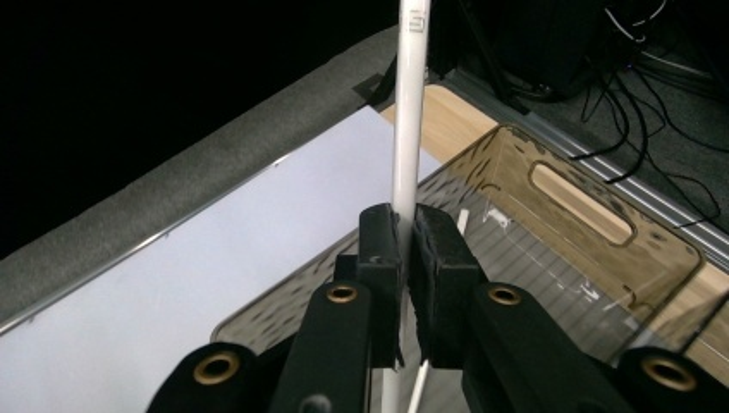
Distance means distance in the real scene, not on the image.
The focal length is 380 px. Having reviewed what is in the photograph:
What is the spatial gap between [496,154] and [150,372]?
1.073 feet

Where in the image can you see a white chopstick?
(408, 129)

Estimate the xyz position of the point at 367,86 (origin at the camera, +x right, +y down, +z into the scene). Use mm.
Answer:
(10, -413, 1290)

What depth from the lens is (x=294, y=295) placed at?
0.256 metres

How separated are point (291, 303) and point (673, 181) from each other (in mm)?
1257

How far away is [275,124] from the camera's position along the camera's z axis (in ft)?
4.070

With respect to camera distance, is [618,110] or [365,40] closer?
[618,110]

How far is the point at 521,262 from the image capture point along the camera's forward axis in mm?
301

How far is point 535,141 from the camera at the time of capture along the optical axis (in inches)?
10.94

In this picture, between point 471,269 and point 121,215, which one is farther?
point 121,215

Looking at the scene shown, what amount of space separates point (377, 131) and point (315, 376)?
1.185 feet

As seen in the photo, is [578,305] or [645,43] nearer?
[578,305]

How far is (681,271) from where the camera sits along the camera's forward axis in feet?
0.788

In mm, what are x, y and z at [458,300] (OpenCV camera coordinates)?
(18, 18, 73)

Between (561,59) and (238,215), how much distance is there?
1169 millimetres

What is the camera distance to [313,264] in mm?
240

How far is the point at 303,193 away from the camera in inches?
14.36

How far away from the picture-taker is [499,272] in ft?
0.980
